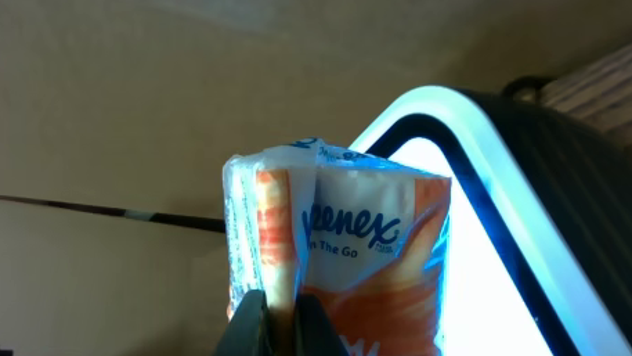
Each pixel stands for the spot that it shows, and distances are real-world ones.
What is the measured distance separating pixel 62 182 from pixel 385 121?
1.281 feet

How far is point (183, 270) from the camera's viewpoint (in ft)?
3.006

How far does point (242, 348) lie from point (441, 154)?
0.251 feet

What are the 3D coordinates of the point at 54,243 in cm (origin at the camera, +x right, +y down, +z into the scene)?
(-50.2, 12.5, 83.6)

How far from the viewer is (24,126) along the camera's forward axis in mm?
289

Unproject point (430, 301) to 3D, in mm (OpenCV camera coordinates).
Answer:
(25, 27, 103)

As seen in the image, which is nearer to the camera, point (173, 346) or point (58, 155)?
point (58, 155)

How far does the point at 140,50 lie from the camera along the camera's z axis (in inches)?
7.62

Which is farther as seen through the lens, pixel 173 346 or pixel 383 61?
pixel 173 346

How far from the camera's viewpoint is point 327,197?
0.301 feet

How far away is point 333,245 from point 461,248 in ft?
0.144

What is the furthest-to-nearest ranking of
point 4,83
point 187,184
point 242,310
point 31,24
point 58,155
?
point 187,184 → point 58,155 → point 4,83 → point 31,24 → point 242,310

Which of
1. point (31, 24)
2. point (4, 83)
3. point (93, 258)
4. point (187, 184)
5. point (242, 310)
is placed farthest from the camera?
point (93, 258)

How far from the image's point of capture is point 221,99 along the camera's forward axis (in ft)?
0.792

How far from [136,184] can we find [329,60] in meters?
0.304

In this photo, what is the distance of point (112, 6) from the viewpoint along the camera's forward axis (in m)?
0.162

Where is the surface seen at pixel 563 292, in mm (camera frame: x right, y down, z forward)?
(53, 25, 101)

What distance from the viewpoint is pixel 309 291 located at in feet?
0.306

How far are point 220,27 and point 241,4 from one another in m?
0.017

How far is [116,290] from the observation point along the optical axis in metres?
0.858

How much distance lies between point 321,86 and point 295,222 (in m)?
0.145

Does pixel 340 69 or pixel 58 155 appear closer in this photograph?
pixel 340 69

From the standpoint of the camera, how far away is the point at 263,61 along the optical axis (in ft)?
0.657
